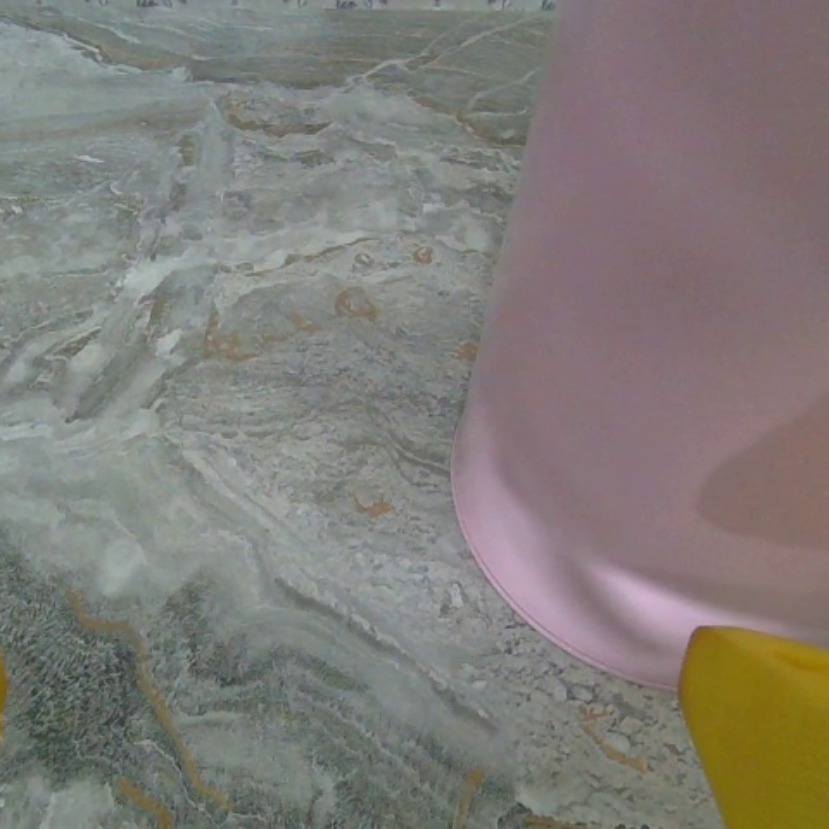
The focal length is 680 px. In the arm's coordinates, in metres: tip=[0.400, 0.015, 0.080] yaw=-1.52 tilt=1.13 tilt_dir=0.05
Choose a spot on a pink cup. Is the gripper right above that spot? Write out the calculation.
Pink cup: at (683, 346)
Spot straight below the gripper: (338, 770)
Offset right in the image ≈ 0.045 m
Offset up in the image ≈ 0.030 m
Image right, in the arm's axes = (cos(yaw), sin(yaw)) = (cos(-1.52), sin(-1.52)) = (0.051, -0.999)
Image up, in the arm's axes = (-sin(yaw), cos(yaw)) = (0.999, 0.051)
Move = offset right * image right + offset up * image up = 0.045 * (0.051, -0.999) + 0.030 * (0.999, 0.051) = (0.032, -0.043) m
New position = tip + move = (0.400, 0.015) + (0.032, -0.043) = (0.432, -0.028) m
Length of the move = sqrt(0.032^2 + (-0.043)^2) = 0.054 m
Lined up (within 0.02 m)? 0.054 >= 0.02, so no
